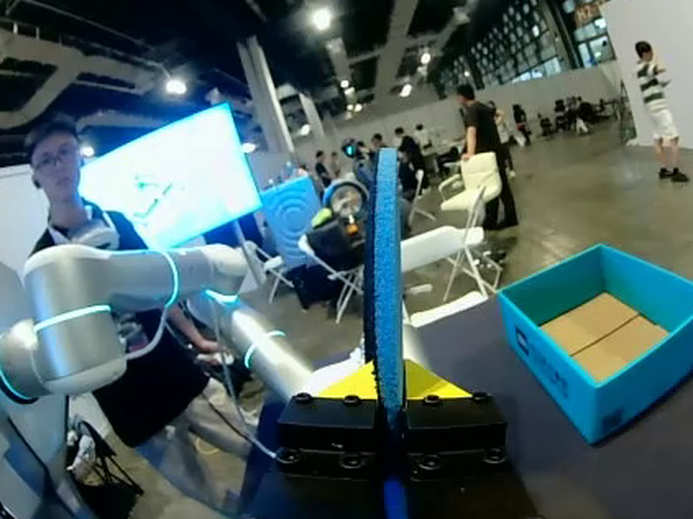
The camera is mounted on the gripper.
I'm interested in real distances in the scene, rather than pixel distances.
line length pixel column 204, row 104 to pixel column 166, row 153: 504 centimeters
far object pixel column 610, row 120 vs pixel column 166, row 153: pixel column 610, row 120
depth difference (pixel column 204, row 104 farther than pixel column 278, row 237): 239 centimeters
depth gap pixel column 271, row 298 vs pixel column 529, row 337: 368 centimeters
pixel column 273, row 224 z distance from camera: 334 centimeters
